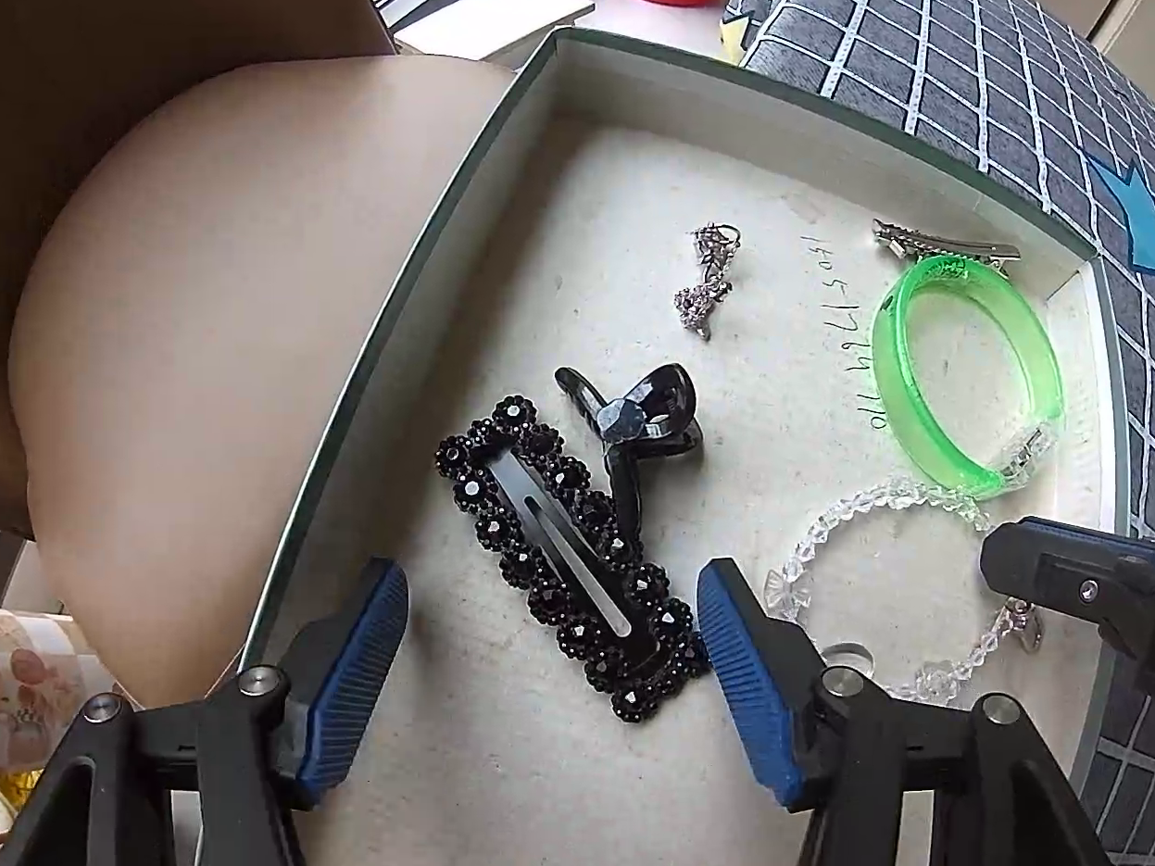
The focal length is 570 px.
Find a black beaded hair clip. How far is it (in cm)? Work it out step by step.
Position in the image: (558, 538)
Opposite edges: (490, 414), (681, 687)
Size in the image = √((681 − 490)² + (687 − 414)²) = 333 px
Physical size ≈ 8.0 cm
Depth = focal length × physical size / size in the image = 570 × 8.0 / 333 = 13.7 cm
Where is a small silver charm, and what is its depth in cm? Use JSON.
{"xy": [718, 241], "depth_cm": 15.4}
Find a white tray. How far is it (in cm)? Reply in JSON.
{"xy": [507, 834], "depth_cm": 11.3}
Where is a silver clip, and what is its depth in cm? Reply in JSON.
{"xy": [903, 241], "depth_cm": 15.6}
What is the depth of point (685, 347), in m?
0.149
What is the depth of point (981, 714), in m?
0.062
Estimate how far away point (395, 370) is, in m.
0.126
